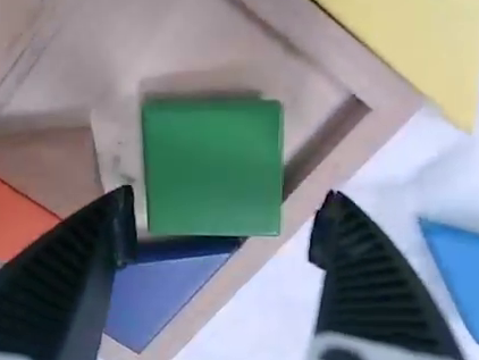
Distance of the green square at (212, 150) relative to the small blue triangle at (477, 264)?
86 mm.
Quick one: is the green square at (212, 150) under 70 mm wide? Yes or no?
Yes.
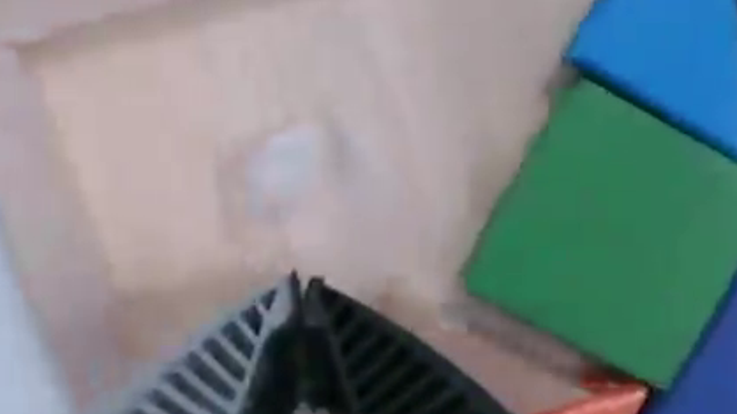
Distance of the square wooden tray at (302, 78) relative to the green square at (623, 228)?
52 mm.
